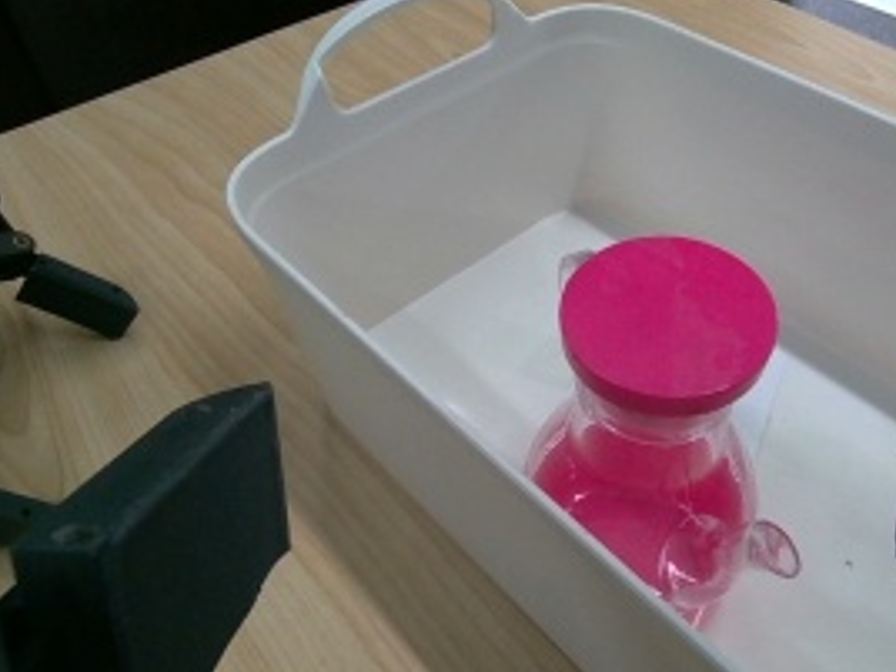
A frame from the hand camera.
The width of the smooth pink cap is 4.2 cm.
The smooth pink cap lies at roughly 14.4 cm from the camera.
